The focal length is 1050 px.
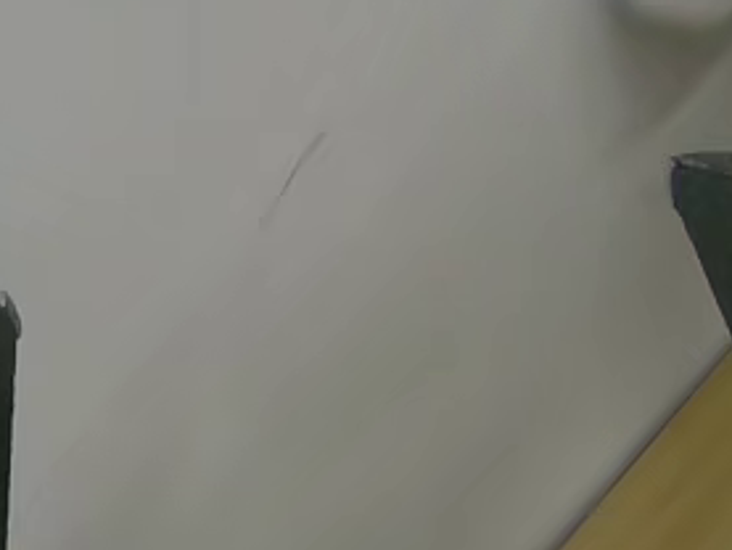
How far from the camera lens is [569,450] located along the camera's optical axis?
29.2 centimetres

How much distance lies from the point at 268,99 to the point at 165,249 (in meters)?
0.030

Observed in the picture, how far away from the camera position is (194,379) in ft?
0.606

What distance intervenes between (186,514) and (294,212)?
0.200ft

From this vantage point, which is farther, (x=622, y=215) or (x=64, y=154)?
(x=622, y=215)

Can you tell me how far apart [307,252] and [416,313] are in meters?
0.037

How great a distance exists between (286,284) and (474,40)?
0.058 m

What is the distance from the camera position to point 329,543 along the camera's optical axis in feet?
0.763

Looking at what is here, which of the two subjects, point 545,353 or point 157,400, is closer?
point 157,400

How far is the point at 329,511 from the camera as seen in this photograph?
228mm

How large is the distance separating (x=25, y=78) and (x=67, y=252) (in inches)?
1.15

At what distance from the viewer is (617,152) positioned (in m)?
0.245

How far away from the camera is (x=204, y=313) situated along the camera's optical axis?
181 mm

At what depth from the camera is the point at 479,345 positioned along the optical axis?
0.790ft

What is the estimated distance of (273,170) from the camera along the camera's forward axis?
0.585 ft

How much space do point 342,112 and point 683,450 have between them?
0.657ft

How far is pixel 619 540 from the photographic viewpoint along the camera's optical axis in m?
0.331

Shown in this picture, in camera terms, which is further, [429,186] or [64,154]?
[429,186]

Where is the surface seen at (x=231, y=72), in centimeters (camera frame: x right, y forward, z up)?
(-2.2, 16.4, 3.2)

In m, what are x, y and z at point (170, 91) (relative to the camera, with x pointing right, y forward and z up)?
(-0.030, 0.157, 0.028)

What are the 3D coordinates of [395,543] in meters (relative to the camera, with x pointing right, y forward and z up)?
(0.006, 0.251, -0.063)
